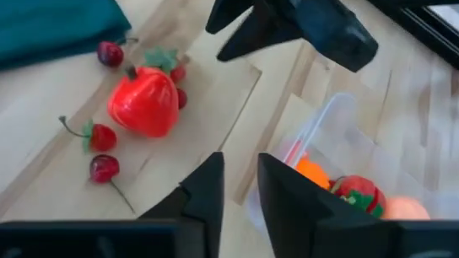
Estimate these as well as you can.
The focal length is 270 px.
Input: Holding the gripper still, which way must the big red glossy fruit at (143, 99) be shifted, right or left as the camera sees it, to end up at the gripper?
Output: right
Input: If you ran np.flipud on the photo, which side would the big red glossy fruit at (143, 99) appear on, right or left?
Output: left
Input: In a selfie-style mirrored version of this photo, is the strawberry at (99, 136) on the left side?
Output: no
